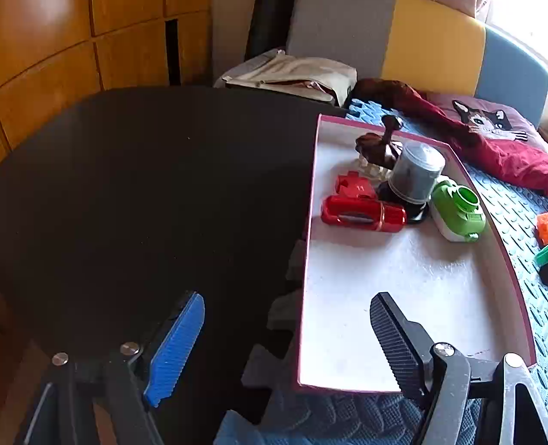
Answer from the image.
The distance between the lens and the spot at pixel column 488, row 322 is 155 mm.
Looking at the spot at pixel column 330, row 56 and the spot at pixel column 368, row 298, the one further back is the spot at pixel column 330, row 56.
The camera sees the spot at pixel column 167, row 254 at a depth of 214 mm.
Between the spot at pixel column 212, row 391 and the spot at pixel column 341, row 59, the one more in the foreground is the spot at pixel column 212, row 391.
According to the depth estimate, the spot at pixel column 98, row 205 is 255 mm from the camera.
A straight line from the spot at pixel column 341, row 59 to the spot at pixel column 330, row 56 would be 44 mm long.
